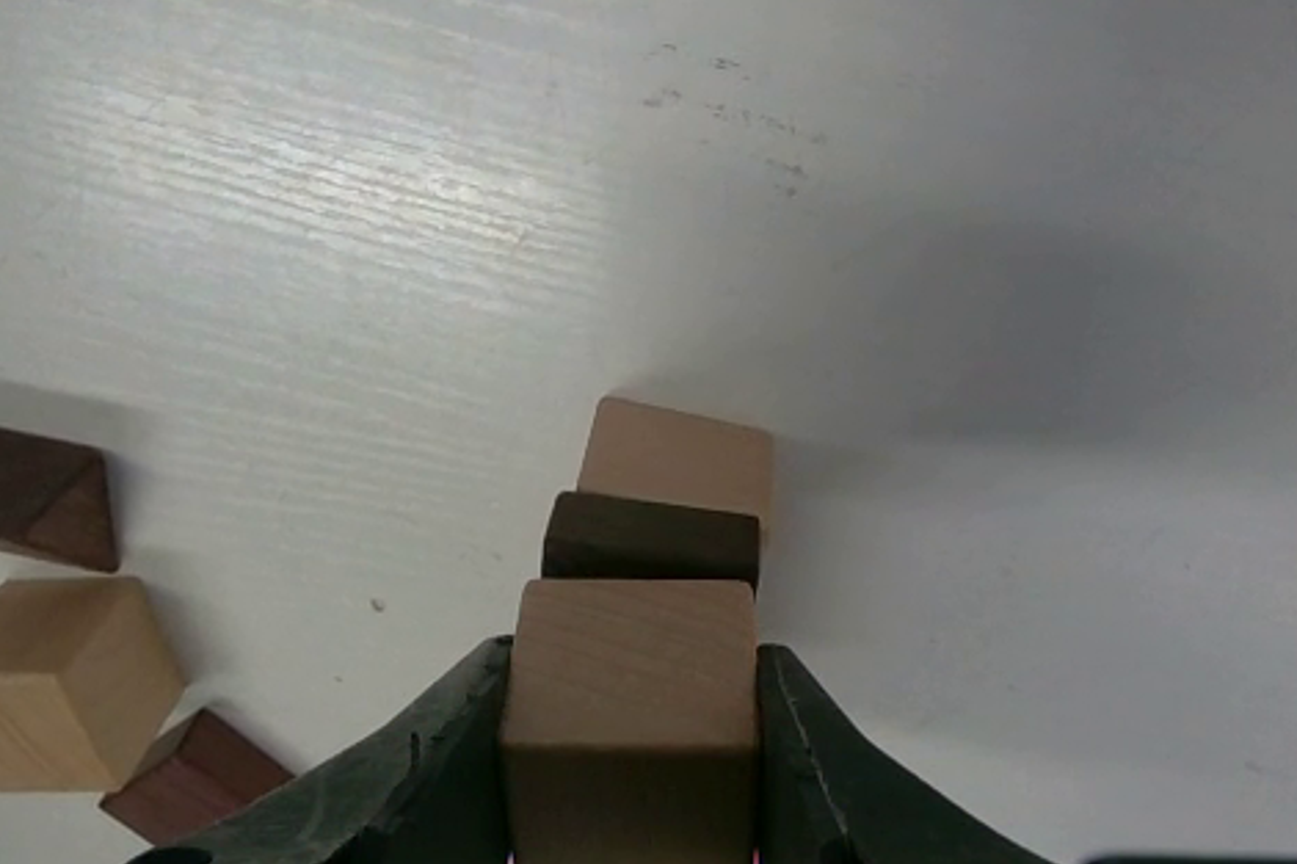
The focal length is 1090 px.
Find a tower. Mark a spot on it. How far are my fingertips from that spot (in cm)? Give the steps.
Where the fingertips would meet: at (637, 667), depth ≈ 14.9 cm
Tower: at (655, 517), depth ≈ 15.4 cm
Ahead = object depth - fingertip depth = 15.4 - 14.9 = 0.5 cm
Right of the fingertips ≈ 0.2 cm
Down from the fingertips ≈ -2.1 cm
Distance = √(ahead² + right² + down²) = √(0.5² + 0.2² + (-2.1)²) = 2.2 cm
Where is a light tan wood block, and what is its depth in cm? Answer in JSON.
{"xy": [633, 777], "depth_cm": 12.4}
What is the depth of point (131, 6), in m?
0.15
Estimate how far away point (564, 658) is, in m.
0.13
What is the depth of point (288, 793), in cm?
9.2
